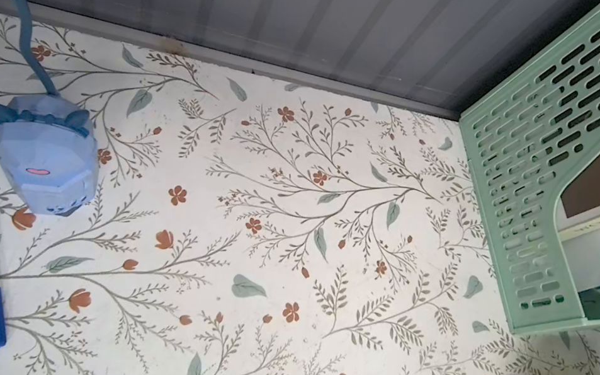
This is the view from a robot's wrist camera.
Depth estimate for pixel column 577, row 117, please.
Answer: Its depth is about 0.399 m.
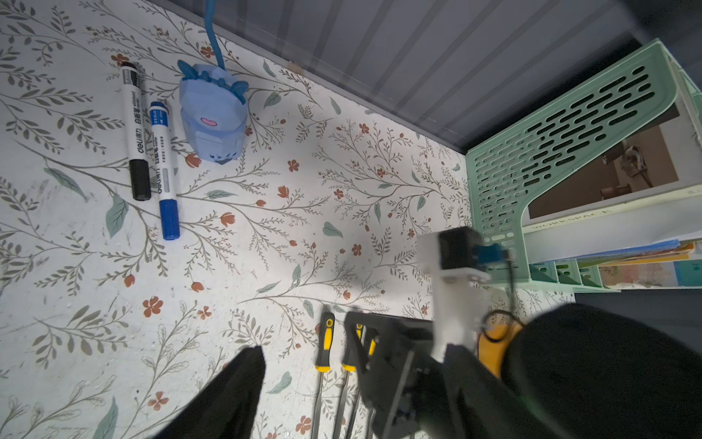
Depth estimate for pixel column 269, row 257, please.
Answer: Its depth is about 0.292 m.
